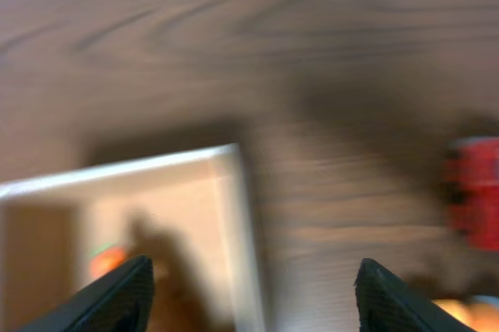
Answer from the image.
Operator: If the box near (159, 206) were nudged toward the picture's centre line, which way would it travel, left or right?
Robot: right
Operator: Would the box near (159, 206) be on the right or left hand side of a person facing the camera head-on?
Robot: right
